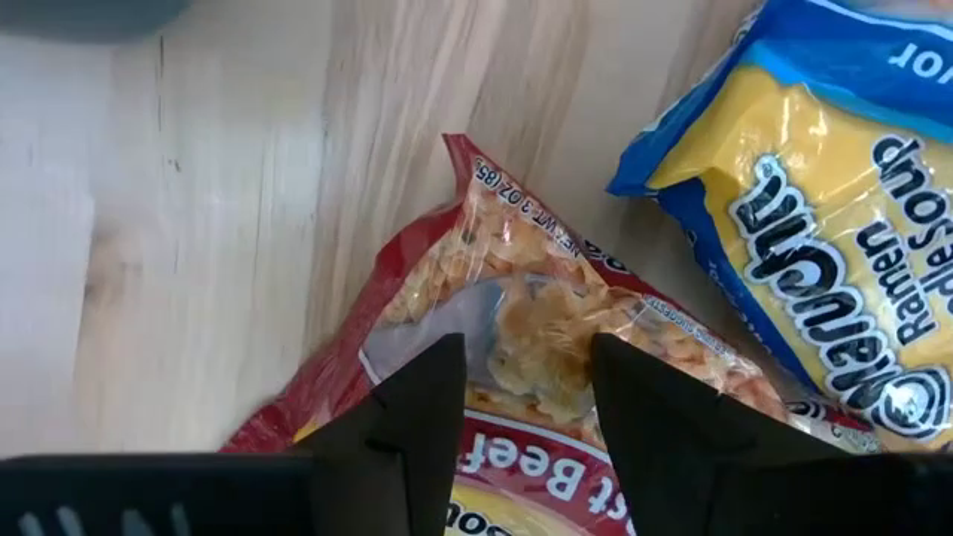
> To bring the red beef packet at pixel 521,319 into the middle of the view after focusing on the yellow-and-blue packet at pixel 812,240, should I tell the operator to pan left or right?
a) left b) right
a) left
> Of the two ends of the x-interval covering the red beef packet at pixel 521,319 and the yellow-and-blue packet at pixel 812,240, which, left or right, is set by the red beef packet at pixel 521,319?
a) right b) left
b) left
